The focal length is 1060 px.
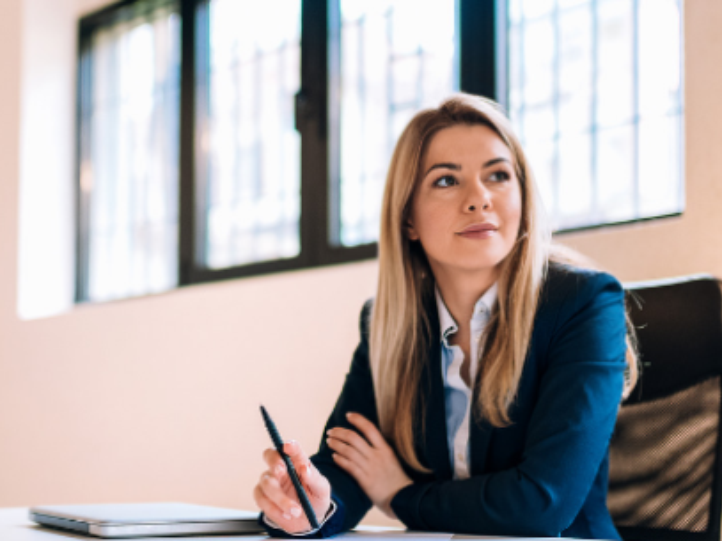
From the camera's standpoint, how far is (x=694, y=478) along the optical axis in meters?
1.44

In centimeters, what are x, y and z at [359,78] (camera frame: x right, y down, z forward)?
(-1, -61, 335)

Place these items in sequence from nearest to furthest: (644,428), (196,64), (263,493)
(263,493), (644,428), (196,64)

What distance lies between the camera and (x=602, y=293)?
1.51m

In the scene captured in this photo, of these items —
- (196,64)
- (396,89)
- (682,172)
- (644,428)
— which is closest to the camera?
(644,428)

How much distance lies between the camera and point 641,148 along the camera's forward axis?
2.61m

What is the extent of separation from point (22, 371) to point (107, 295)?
0.45 m

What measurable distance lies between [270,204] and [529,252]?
214 cm

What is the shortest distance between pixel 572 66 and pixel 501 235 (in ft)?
4.40

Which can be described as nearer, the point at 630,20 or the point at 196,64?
the point at 630,20

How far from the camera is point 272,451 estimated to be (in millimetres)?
1295

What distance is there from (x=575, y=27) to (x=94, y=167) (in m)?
2.29

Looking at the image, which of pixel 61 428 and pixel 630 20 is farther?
pixel 61 428

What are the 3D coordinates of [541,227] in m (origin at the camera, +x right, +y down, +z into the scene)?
(0.28, -0.07, 1.63)

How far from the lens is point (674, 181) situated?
8.29 ft

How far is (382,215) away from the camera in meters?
1.74

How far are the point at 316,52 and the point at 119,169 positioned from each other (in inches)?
47.1

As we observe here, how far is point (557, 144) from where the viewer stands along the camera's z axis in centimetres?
280

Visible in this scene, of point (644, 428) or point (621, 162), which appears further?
point (621, 162)

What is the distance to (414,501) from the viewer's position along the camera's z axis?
1.38 m

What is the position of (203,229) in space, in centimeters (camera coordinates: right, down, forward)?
(-57, -15, 381)

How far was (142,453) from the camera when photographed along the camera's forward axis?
3.62 metres

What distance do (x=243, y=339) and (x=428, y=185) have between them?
1.77m
